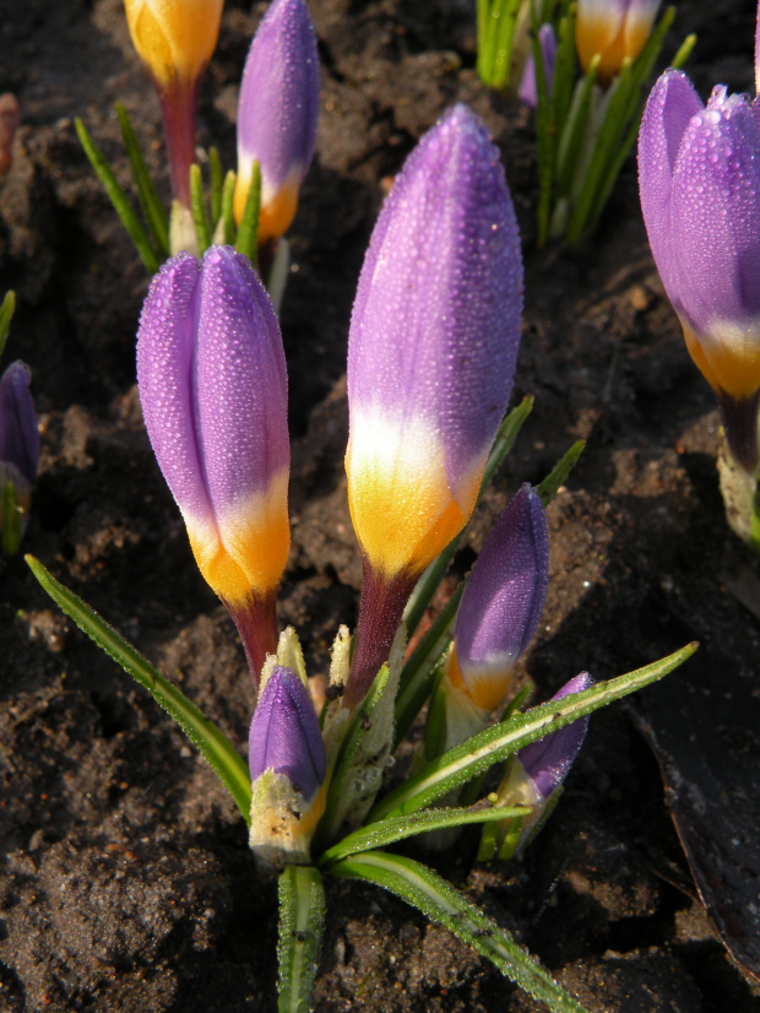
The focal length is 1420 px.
Would you mind estimating how wide the narrow grass-like leaf at x=514, y=738 is?
=> 0.1 in
